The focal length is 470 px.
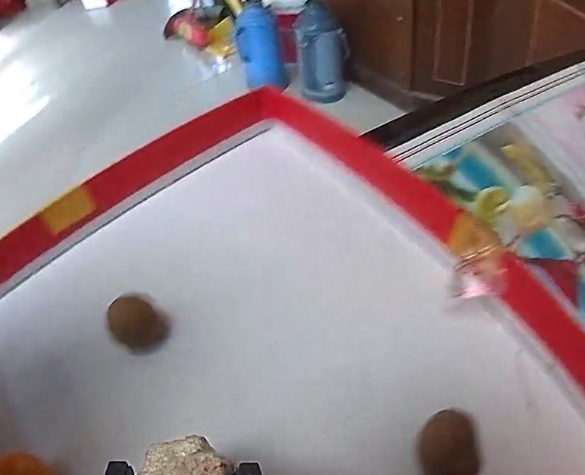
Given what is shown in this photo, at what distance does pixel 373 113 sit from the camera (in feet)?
5.168

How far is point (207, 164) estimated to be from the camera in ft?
0.815

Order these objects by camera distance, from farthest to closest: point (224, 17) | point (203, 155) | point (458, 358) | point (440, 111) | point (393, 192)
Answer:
1. point (224, 17)
2. point (440, 111)
3. point (203, 155)
4. point (393, 192)
5. point (458, 358)

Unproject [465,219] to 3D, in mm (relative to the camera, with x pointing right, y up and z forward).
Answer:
(72, 11, 184)

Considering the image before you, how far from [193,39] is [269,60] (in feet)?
1.996

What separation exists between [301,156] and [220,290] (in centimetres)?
9.2

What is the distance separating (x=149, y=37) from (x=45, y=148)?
932 millimetres

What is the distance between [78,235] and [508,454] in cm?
21.8

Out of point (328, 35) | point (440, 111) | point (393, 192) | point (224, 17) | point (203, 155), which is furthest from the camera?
point (224, 17)

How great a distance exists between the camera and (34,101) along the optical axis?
6.208ft

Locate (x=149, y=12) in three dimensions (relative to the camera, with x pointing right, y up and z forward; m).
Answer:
(-0.740, 1.383, 2.472)

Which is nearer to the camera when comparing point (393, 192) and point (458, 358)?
point (458, 358)

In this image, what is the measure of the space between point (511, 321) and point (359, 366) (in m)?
0.071

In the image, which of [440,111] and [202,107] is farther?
[202,107]

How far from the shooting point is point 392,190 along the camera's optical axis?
0.216 metres

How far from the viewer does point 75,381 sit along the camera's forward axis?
168 millimetres

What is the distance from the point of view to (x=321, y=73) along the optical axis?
5.111 ft

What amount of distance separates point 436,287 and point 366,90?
5.273 ft

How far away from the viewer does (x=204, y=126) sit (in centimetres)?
23.8

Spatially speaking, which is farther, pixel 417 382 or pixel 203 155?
pixel 203 155

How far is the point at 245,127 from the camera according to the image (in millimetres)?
254

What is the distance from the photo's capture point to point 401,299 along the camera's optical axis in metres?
0.192

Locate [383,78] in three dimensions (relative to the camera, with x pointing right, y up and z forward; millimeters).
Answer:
(338, 568, 1570)
